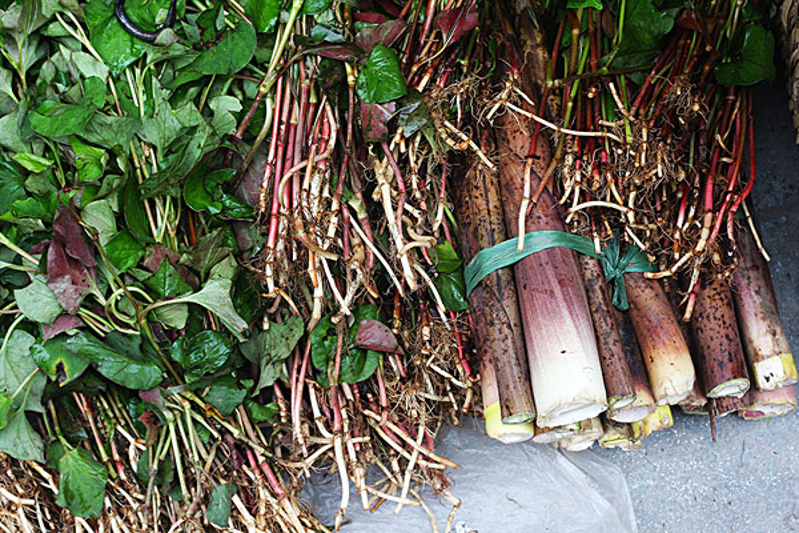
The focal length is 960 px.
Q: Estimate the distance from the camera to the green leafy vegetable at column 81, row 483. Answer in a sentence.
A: As far as I can tell, the green leafy vegetable at column 81, row 483 is 64.5 cm from the camera.
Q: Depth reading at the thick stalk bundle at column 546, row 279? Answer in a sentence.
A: Relative to the camera, the thick stalk bundle at column 546, row 279 sits at a depth of 64.2 cm.
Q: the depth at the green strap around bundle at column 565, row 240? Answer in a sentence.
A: In camera coordinates, the green strap around bundle at column 565, row 240 has a depth of 65.3 cm.
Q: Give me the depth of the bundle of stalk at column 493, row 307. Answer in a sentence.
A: From where the picture was taken, the bundle of stalk at column 493, row 307 is about 65.9 cm away.
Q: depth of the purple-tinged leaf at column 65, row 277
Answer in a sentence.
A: The range from the camera to the purple-tinged leaf at column 65, row 277 is 62.3 cm.
